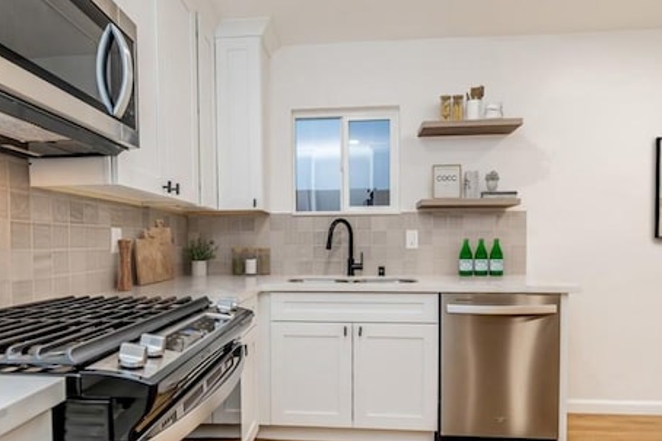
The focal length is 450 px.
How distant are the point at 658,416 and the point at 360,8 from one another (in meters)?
3.13

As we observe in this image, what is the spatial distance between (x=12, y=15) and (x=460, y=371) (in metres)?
2.33

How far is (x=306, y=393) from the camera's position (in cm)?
242

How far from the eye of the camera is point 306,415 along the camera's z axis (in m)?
2.41

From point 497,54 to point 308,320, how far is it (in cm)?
214

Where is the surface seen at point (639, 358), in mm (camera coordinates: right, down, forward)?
(1996, 909, 2992)

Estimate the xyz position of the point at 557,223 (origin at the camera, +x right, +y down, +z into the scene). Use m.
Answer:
(1.48, 0.03, 3.05)

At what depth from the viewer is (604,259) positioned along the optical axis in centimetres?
303

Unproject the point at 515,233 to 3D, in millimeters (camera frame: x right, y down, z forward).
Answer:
(1198, 95, 3023)

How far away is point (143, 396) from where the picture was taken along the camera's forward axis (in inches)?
27.7

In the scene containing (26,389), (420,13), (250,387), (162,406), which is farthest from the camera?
(420,13)

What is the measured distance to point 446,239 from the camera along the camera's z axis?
305cm

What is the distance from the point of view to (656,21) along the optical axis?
2974 mm

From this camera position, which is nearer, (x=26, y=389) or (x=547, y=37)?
(x=26, y=389)

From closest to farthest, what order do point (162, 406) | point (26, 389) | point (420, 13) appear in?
point (26, 389)
point (162, 406)
point (420, 13)

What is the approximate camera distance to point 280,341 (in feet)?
8.00

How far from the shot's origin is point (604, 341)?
3012 millimetres

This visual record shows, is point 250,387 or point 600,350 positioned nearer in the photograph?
point 250,387

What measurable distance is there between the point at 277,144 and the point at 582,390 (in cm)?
261

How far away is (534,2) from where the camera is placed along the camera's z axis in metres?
2.68

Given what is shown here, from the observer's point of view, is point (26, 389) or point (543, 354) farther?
point (543, 354)

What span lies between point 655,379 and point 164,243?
3.21m

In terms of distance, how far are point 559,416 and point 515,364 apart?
35 cm
